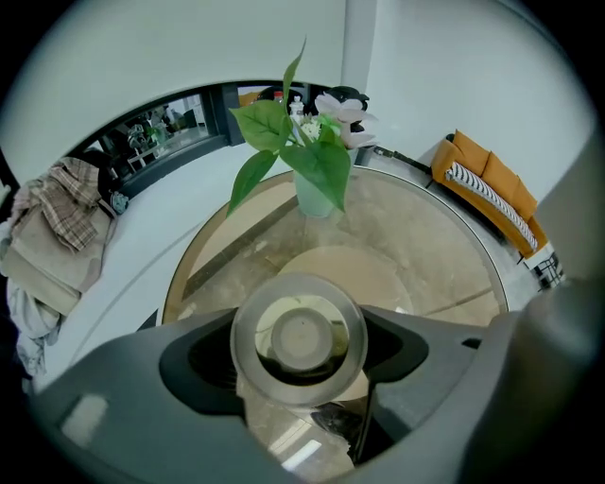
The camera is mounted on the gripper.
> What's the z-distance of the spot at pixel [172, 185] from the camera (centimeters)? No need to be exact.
about 39 cm
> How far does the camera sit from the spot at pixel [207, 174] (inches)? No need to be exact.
about 17 in
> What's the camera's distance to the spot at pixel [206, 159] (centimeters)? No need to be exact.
about 50 cm
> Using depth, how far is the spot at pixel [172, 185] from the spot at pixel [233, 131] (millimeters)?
about 357 mm
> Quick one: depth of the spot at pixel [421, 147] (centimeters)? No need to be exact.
about 134 cm
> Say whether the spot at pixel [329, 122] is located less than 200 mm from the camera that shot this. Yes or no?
yes
